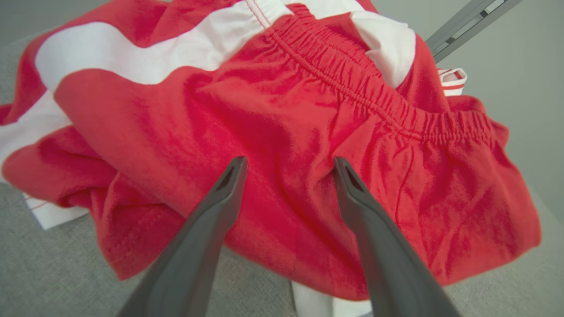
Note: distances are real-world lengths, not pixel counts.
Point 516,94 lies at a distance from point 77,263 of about 689 mm.
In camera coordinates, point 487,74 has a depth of 436 mm.
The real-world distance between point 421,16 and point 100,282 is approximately 626 mm.
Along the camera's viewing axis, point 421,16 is 446 mm out.
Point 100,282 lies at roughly 93 mm from the camera.
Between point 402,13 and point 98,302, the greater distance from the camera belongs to point 402,13.
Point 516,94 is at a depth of 421 mm.
